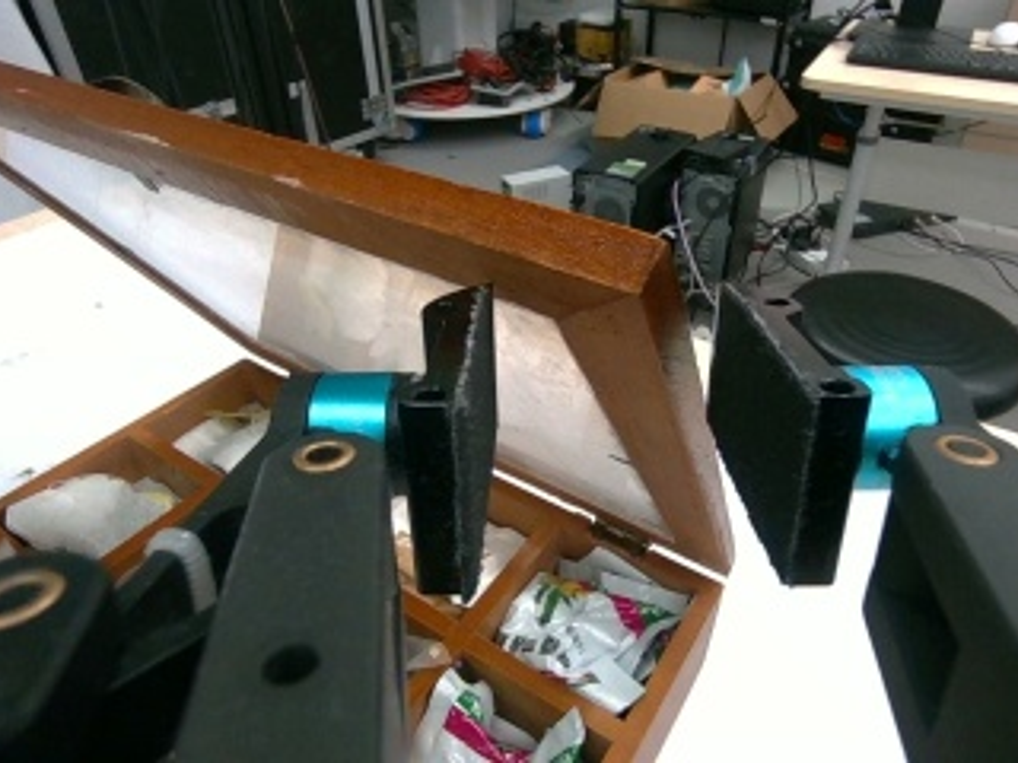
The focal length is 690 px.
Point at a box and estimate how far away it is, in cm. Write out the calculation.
Pixel: (647, 96)
Endpoints: (599, 96), (787, 102)
Size in the image = √((787 − 599)² + (102 − 96)²) = 188 px
Actual size ≈ 67.8 cm
Distance = focal length × actual size ÷ size in the image = 690 × 67.8 ÷ 188 = 248.8 cm
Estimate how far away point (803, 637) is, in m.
0.284
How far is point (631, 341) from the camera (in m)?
0.112
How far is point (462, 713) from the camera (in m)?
0.207
